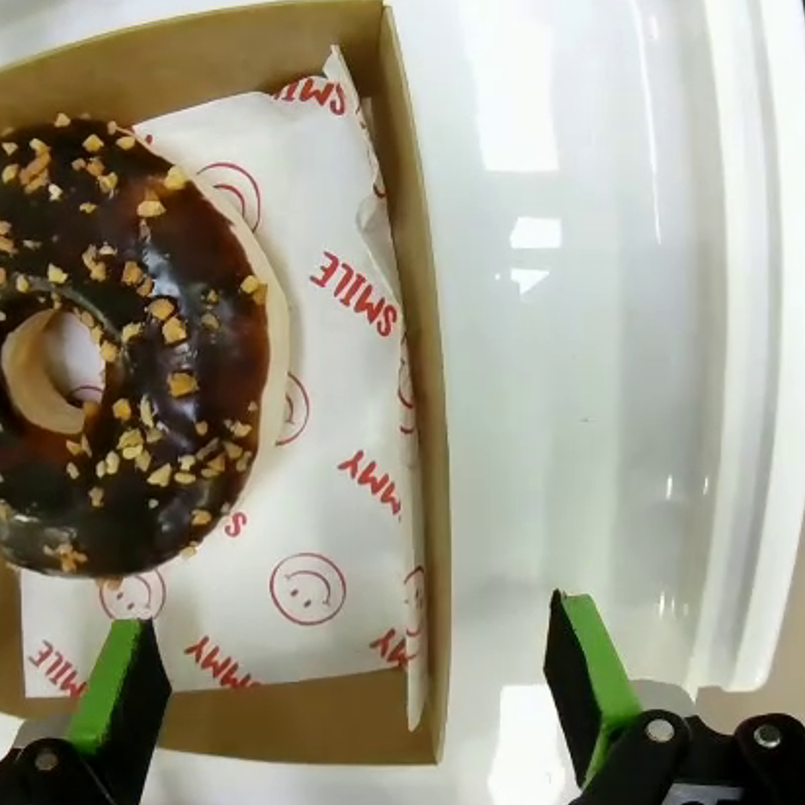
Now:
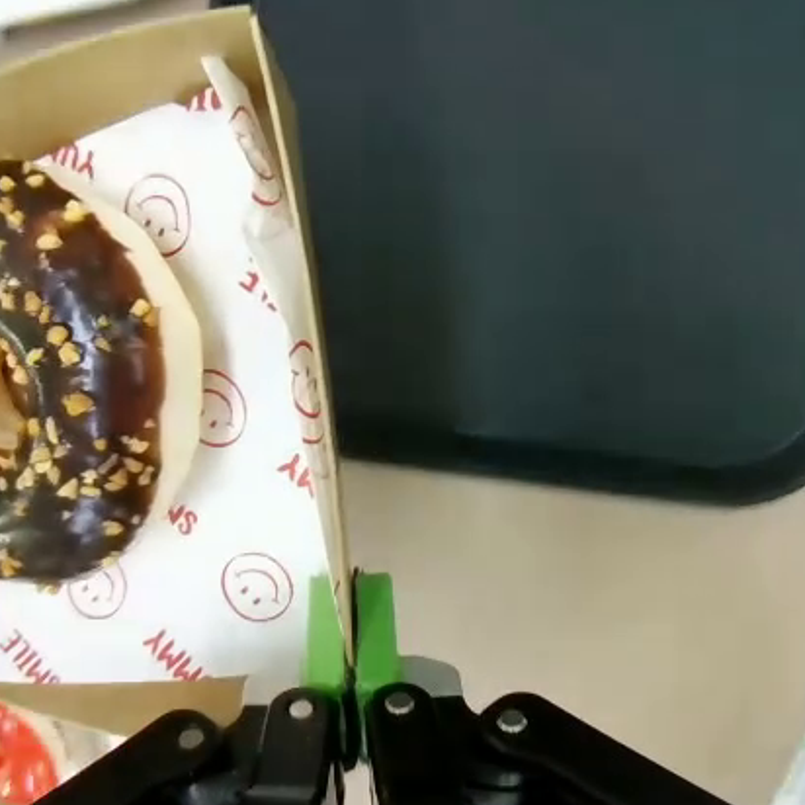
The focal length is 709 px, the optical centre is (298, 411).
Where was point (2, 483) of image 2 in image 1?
moved
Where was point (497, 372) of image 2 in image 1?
out of view
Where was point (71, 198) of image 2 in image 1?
moved
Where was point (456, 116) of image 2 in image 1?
out of view
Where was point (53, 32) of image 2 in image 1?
out of view
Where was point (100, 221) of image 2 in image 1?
moved
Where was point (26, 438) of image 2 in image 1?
moved
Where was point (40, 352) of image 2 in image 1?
moved
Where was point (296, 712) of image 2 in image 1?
on the gripper
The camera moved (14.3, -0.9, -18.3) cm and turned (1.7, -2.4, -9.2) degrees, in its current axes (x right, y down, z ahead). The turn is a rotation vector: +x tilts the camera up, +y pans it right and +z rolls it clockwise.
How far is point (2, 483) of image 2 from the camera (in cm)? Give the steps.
In image 1: it moved, so can't triangulate
Estimated depth ≈ 12.8 cm
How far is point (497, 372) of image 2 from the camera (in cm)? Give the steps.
In image 1: out of view, so can't triangulate
Estimated depth ≈ 25.8 cm
